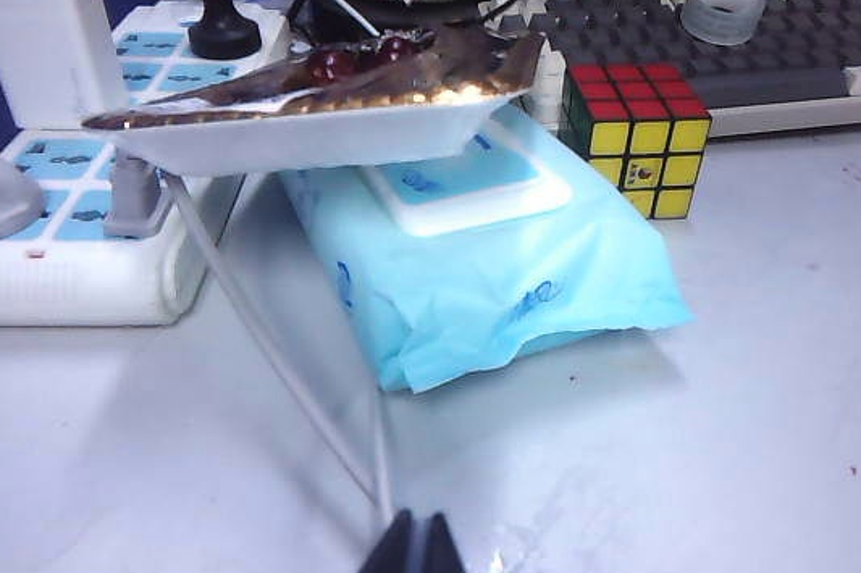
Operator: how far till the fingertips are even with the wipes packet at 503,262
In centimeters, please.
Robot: 14.8 cm
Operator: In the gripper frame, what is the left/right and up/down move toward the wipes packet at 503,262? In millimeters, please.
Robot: 12 mm to the right, 53 mm down
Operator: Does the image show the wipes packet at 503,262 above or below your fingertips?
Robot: above
